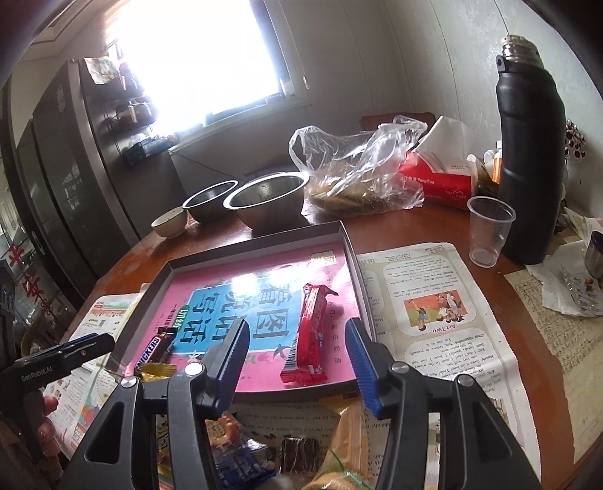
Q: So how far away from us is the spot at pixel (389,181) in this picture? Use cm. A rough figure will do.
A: Maybe 31 centimetres.
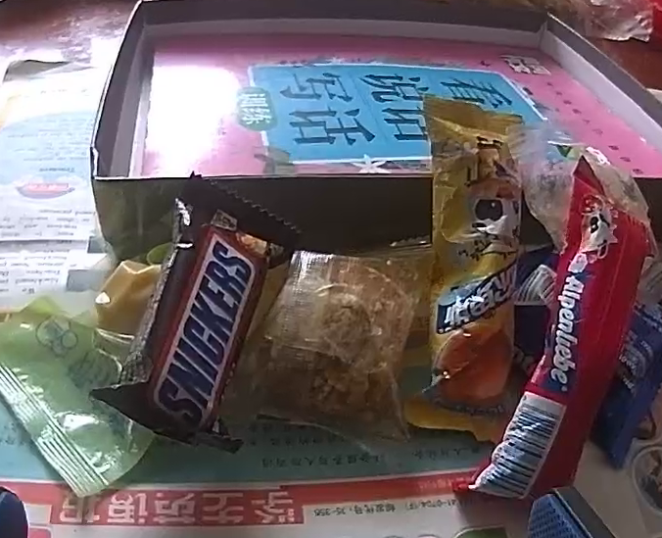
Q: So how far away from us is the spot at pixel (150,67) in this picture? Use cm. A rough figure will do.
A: Maybe 34 centimetres.
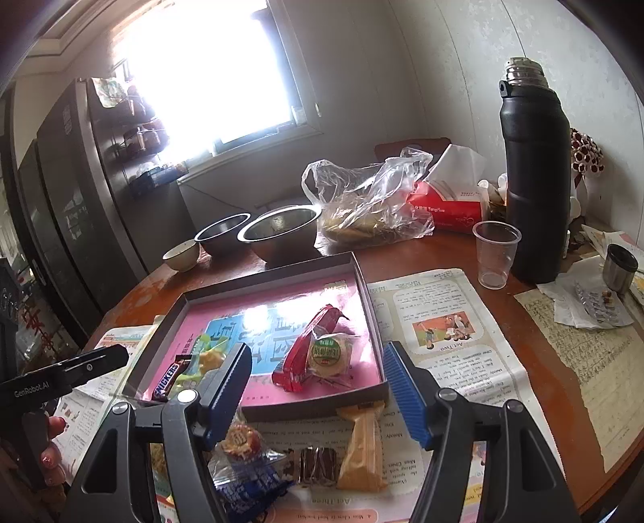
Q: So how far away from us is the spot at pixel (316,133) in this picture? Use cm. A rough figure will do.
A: Maybe 118 centimetres.
